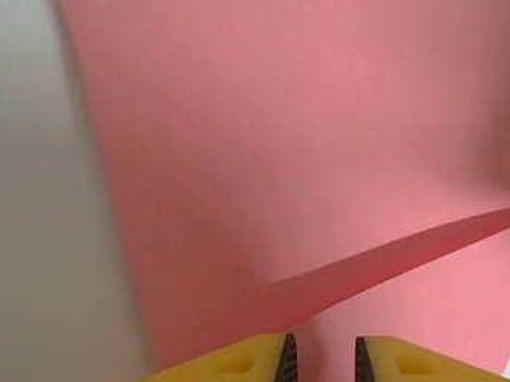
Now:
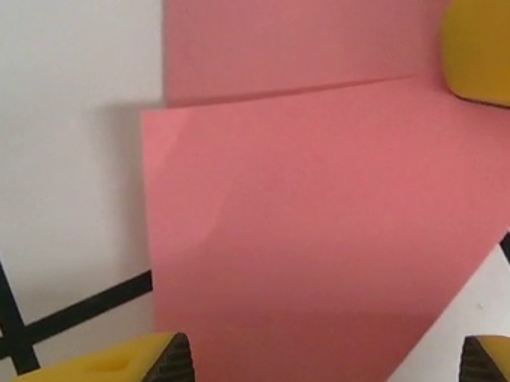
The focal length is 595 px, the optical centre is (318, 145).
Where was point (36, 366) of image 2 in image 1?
on the gripper
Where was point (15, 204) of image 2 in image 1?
out of view
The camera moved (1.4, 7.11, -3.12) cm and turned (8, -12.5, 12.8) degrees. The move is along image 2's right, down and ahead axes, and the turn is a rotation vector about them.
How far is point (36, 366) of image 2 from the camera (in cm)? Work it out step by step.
Same point in image 1: it moves with the camera, so can't triangulate
Estimated depth ≈ 10.8 cm
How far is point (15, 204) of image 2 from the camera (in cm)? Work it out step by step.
Same point in image 1: out of view, so can't triangulate
Estimated depth ≈ 11.4 cm
